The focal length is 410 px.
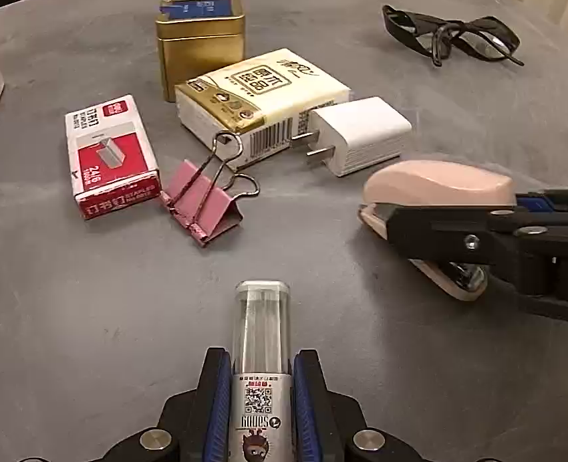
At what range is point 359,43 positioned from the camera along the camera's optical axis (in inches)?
11.58

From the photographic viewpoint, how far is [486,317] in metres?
0.147

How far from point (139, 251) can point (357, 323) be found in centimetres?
8.7

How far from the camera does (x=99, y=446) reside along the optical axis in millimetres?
105

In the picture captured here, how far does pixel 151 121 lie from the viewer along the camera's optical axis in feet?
0.685

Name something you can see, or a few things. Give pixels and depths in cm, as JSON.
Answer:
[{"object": "lead tube", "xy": [262, 403], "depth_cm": 11.0}]

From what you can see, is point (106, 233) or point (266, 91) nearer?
point (106, 233)

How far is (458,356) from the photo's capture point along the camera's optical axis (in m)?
0.136

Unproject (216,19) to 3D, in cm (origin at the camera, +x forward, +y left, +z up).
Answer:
(19.1, 3.3, 11.0)

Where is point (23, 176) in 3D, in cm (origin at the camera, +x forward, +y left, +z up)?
(17.7, 13.1, 3.0)

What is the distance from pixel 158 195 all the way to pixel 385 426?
0.127m

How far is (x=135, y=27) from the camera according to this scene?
0.977 feet

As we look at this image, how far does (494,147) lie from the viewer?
0.222 meters

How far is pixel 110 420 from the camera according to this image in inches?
4.37

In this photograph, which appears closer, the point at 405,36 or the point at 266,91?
the point at 266,91

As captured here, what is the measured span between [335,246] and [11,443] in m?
0.142

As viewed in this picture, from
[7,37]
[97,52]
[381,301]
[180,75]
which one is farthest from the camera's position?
[7,37]

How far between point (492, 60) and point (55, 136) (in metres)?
0.346
